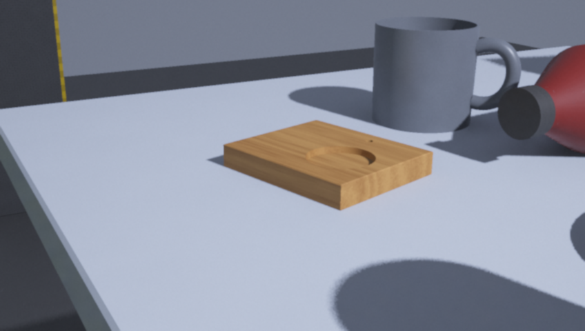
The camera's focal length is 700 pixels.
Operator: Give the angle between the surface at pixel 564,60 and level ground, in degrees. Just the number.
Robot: 31
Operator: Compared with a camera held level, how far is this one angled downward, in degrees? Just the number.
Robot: 19
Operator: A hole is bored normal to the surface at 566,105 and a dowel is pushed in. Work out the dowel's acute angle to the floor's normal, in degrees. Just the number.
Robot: 73
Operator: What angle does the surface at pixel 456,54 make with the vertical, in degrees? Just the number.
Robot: 0
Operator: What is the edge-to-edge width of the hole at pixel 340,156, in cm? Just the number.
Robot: 3.9
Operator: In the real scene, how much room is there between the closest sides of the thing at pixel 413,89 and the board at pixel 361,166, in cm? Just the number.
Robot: 5.6
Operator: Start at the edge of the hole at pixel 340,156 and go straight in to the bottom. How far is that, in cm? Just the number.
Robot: 0.4
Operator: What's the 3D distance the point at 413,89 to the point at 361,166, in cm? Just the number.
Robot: 11.0
